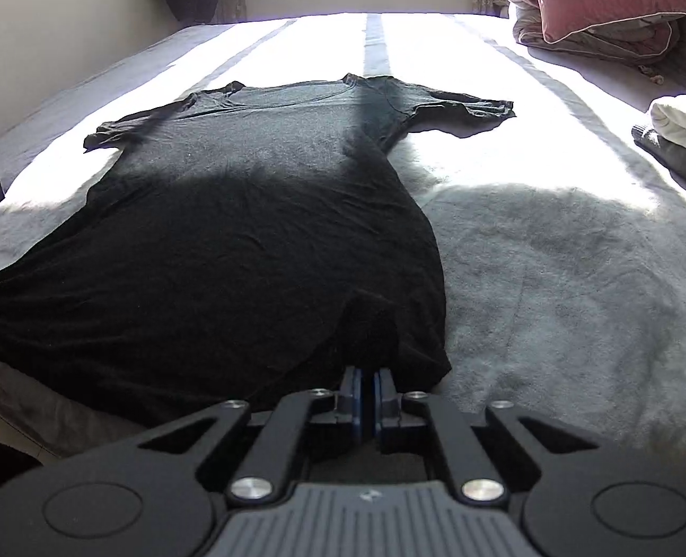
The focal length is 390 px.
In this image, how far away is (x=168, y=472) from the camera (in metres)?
0.058

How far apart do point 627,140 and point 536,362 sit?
40.6 cm

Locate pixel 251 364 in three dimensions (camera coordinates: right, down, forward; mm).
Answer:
(-49, 45, 202)

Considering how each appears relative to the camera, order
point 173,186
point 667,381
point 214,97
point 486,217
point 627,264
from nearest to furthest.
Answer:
1. point 667,381
2. point 627,264
3. point 486,217
4. point 173,186
5. point 214,97

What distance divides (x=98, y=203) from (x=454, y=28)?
44.00 inches

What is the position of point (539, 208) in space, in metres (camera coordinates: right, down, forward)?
(0.156, -0.057, 0.283)

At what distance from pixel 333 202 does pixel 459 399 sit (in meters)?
0.186

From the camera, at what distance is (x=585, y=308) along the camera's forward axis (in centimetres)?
20.5

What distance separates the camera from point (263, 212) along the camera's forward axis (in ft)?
1.007

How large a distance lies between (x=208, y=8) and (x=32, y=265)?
8.402 ft

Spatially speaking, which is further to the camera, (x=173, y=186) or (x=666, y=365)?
(x=173, y=186)

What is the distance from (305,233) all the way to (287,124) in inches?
8.90

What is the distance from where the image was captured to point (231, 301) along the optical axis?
23.7 centimetres

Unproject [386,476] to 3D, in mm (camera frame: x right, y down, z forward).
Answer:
(16, 79, 142)

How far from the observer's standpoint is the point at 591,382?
17.0 centimetres

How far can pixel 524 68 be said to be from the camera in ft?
2.034

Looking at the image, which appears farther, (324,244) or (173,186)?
(173,186)

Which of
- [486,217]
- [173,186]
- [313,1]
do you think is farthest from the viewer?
[313,1]

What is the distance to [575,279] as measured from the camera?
0.225m

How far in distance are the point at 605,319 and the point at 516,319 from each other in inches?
2.27

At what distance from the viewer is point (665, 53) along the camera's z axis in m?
0.660

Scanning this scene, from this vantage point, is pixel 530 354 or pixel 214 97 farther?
pixel 214 97

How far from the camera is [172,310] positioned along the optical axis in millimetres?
235
